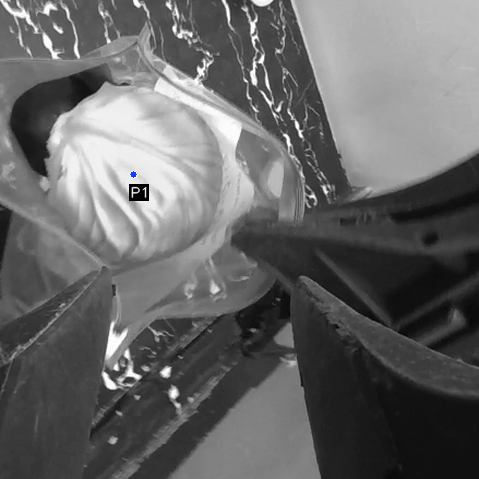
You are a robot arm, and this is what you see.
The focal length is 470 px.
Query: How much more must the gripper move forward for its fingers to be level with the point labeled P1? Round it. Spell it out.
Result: Eight centimetres
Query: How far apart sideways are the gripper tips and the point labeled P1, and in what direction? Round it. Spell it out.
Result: Left: three centimetres
